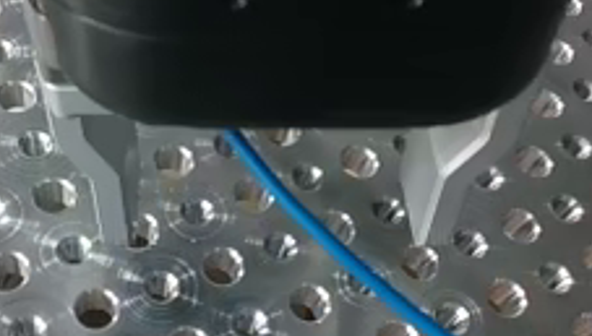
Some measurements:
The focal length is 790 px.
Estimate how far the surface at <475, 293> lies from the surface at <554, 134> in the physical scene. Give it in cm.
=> about 5.4 centimetres
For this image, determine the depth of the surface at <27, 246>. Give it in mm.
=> about 162 millimetres
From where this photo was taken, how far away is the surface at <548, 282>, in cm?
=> about 18.9 centimetres
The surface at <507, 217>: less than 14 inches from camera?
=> yep
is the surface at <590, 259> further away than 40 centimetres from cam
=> nope
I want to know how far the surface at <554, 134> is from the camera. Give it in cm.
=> about 21.2 centimetres
